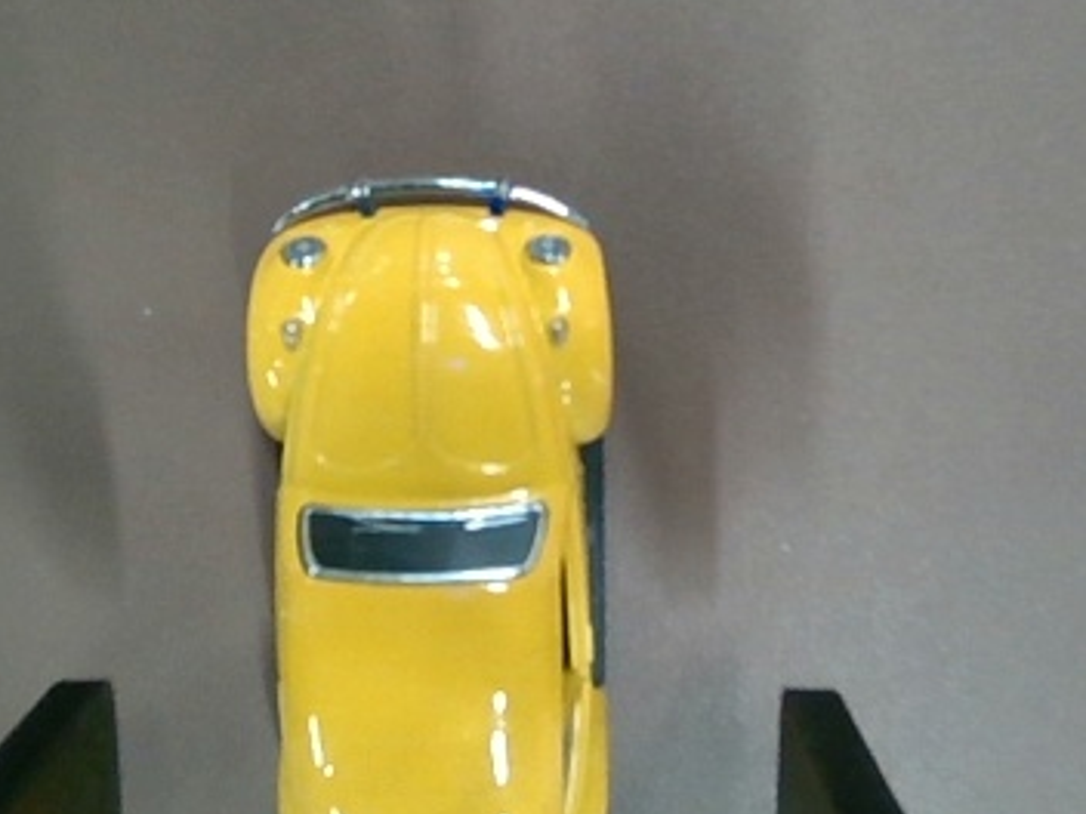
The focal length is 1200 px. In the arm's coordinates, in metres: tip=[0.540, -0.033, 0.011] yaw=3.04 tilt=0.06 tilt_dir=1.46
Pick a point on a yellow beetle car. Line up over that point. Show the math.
Yellow beetle car: pixel (430, 319)
Where the gripper would land: (459, 719)
Error right in the image ≈ -0.001 m
Error up in the image ≈ 0.058 m
Image right, in the arm's axes = (cos(yaw), sin(yaw)) = (cos(3.04), sin(3.04)) = (-0.995, 0.101)
Image up, in the arm's axes = (-sin(yaw), cos(yaw)) = (-0.101, -0.995)
Move = error right × image right + error up × image up = -0.001 × (-0.995, 0.101) + 0.058 × (-0.101, -0.995) = (-0.005, -0.058) m
Target = tip + move = (0.540, -0.033) + (-0.005, -0.058) = (0.535, -0.091) m
Distance to move = √((-0.005)² + (-0.058)²) = 0.058 m
Lined up already (within 0.02 m)? 0.058 ≥ 0.02, so no
